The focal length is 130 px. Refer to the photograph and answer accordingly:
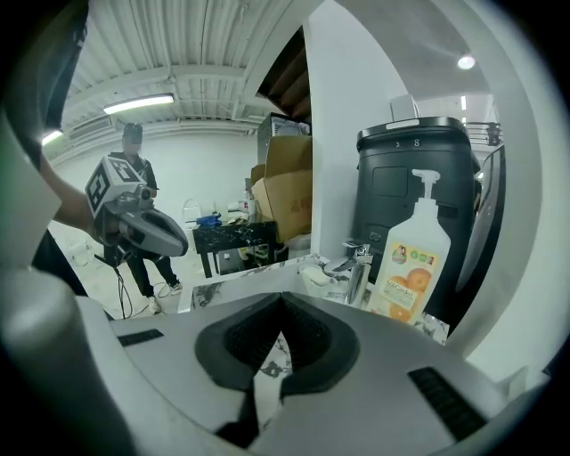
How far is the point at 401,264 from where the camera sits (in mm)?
161

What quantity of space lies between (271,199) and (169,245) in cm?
75.4

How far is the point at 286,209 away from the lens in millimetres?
916

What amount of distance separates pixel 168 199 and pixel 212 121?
1962 millimetres

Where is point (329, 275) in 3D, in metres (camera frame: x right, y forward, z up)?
(0.142, 0.405, -0.159)

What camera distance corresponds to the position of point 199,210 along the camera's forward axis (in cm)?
271.7

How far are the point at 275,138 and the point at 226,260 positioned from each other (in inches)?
48.09

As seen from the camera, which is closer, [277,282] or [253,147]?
[277,282]

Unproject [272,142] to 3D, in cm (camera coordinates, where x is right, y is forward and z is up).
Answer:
(-6.6, 63.9, 44.1)

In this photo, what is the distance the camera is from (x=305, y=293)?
40.1 centimetres

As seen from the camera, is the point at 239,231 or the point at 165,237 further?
the point at 239,231

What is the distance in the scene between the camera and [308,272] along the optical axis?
0.430m

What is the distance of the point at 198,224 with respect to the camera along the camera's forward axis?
0.726 metres

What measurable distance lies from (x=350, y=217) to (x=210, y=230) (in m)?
0.923

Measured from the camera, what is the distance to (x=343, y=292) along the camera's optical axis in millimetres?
336

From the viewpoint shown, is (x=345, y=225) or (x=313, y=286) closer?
(x=313, y=286)

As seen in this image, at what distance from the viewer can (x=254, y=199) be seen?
121.3cm
